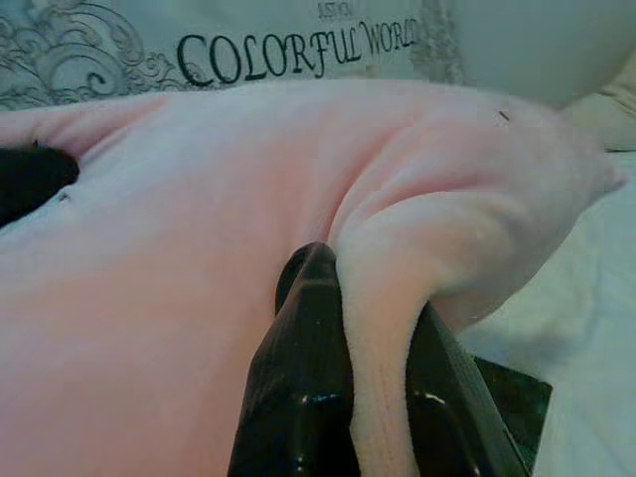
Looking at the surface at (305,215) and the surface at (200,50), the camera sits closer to the surface at (305,215).
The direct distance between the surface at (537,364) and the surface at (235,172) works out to 344 millimetres.
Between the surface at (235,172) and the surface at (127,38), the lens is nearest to the surface at (235,172).
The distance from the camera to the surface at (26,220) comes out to 142 millimetres.
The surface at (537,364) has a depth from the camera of 358 millimetres.
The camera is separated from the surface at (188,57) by 475 millimetres.
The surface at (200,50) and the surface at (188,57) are 22 millimetres apart.
